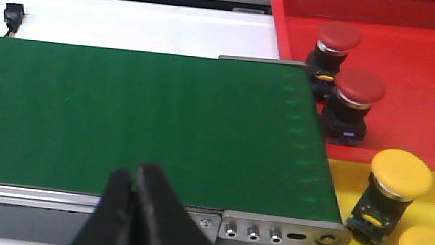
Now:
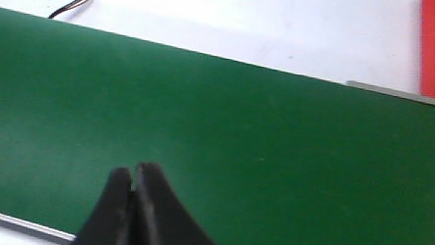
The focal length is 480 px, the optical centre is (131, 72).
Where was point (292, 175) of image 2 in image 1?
[189, 119]
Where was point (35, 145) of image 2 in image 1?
out of view
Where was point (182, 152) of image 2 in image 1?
[94, 112]
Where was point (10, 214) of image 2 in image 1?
out of view
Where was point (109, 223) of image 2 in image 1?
on the gripper
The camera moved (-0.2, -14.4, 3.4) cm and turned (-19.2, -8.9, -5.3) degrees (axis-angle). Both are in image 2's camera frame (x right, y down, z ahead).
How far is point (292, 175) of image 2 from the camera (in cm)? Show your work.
In image 1: (189, 119)
Lens distortion: small
With the camera's turn undone = (189, 119) rotated by (19.2, 8.9, 5.3) degrees = (272, -36)
Disparity in y = -36 - 175 = -211 px
Pixels from centre = -36 - 72 = -108 px
Depth = (focal length * move down - pixels from centre * move ahead) / disparity = (480 * (-14.4) - (-108) * 3.4) / (-211) = (-6912 - (-367.2)) / (-211) = -6544.8 / (-211) = 31.0 cm
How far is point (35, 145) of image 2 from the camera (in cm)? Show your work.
In image 1: out of view, so can't triangulate
Depth by eye: about 32.5 cm
